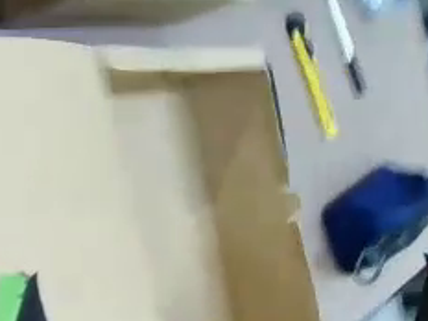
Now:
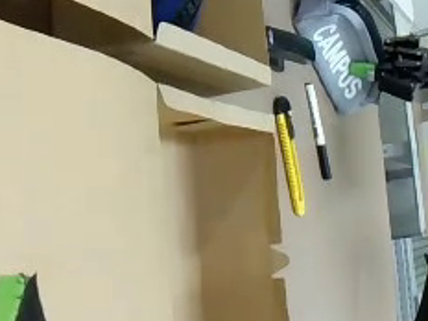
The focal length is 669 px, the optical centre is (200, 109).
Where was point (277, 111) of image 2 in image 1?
[291, 29]
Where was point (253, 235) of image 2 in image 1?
[262, 178]
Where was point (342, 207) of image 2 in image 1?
[381, 121]
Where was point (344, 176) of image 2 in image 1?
[381, 86]
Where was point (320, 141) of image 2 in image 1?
[348, 52]
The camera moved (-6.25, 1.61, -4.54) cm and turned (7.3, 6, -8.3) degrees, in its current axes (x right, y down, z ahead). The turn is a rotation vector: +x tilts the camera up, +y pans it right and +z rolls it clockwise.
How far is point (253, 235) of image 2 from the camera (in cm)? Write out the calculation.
In image 1: (262, 178)
Lens distortion: small
Without the rotation = (262, 178) rotated by (-7.3, -6, 8.3) degrees = (175, 269)
Disparity in x = 175 - 253 = -78 px
Pixels from centre = 175 - 200 = -25 px
Depth = (focal length · move right - pixels from centre · move ahead) / disparity = (669 · (-6.25) - (-25) · (-4.54)) / (-78) = (-4181.25 - 113.5) / (-78) = -4294.75 / (-78) = 55.1 cm
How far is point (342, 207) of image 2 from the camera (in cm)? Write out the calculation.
In image 1: (381, 121)
Lens distortion: too large to triangulate
Estimated depth ≈ 95.7 cm
